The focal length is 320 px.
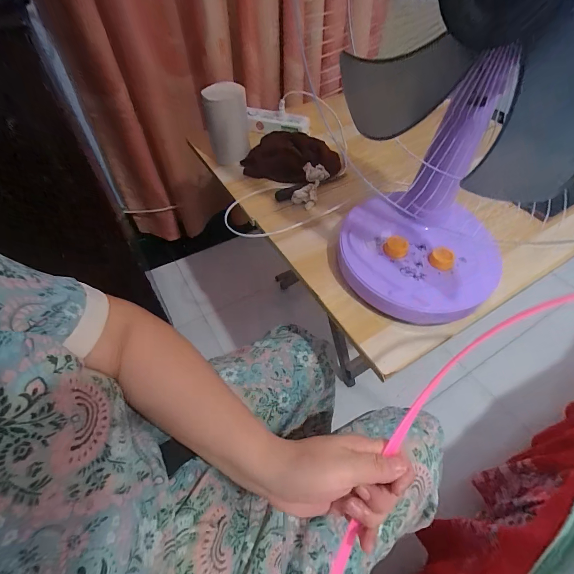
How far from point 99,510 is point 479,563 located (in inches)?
21.13

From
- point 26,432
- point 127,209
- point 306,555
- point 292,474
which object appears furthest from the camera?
point 127,209

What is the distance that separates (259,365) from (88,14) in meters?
0.838

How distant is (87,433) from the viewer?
22.9 centimetres

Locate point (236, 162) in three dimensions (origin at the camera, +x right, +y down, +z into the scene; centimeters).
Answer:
(-10.8, -26.6, 68.7)

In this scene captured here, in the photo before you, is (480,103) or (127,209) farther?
(127,209)

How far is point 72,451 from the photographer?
0.215 metres

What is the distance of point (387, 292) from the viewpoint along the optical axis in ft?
1.389

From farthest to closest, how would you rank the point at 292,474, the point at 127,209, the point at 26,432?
the point at 127,209 → the point at 292,474 → the point at 26,432

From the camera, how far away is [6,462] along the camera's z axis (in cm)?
19.0

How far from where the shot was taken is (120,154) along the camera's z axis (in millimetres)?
999

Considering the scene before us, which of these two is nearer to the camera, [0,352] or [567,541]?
[0,352]

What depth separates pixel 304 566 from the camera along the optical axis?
12.31 inches

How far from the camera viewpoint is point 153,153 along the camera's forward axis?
39.27 inches

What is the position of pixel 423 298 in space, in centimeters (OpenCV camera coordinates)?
(18.0, 1.4, 42.1)

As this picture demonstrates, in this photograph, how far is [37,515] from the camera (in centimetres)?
19.1

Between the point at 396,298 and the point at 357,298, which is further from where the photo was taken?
the point at 357,298

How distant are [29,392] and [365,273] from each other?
37.7 cm

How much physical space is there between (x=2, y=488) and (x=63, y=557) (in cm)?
5.3

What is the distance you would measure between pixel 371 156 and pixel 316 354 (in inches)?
16.63

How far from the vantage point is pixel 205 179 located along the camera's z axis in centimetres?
104.6

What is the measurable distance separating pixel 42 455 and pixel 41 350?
0.069 metres

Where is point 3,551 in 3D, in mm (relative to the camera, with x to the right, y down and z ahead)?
(-154, 143, 174)
